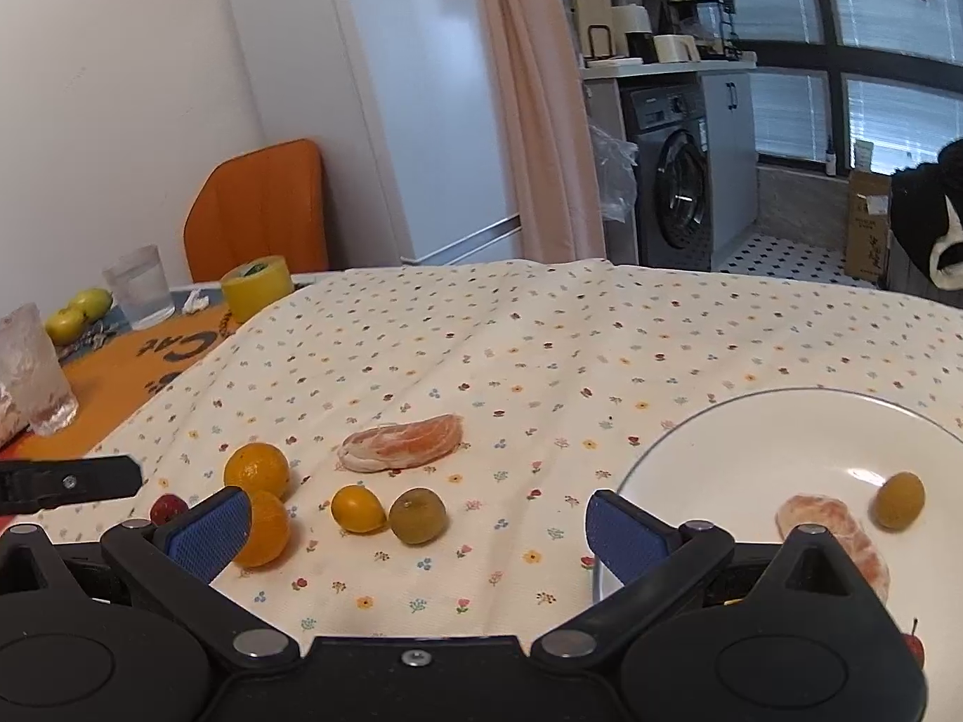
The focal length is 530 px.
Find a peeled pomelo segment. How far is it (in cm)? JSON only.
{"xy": [399, 447], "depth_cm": 28.8}
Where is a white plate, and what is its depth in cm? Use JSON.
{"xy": [758, 449], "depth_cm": 20.7}
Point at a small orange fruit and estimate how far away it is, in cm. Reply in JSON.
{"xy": [270, 525], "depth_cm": 24.7}
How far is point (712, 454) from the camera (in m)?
0.209
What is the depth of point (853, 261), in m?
1.645
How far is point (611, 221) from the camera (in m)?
1.429
